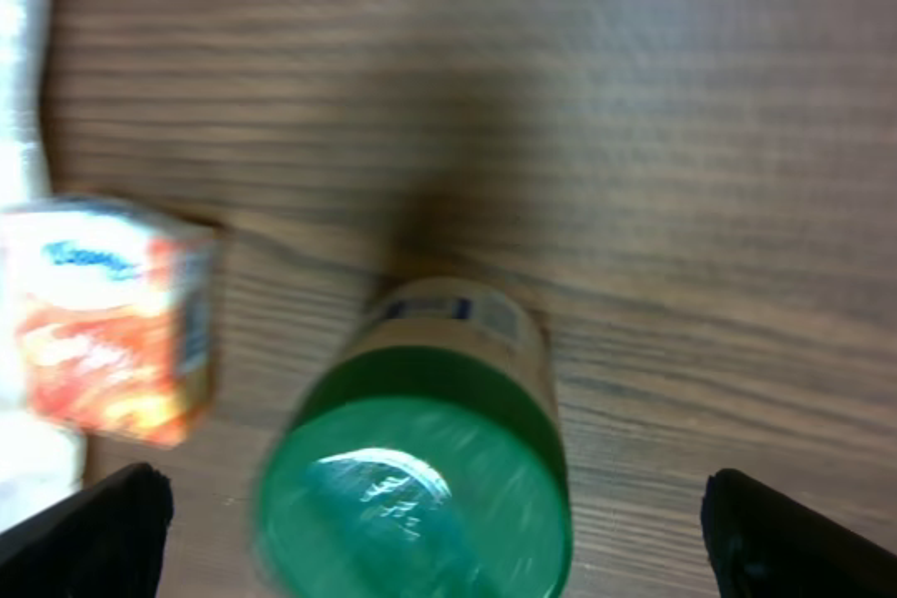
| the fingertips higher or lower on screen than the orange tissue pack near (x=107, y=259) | lower |
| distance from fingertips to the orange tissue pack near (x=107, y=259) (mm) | 123 |
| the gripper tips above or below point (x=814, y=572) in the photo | above |
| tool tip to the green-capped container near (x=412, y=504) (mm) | 8 |
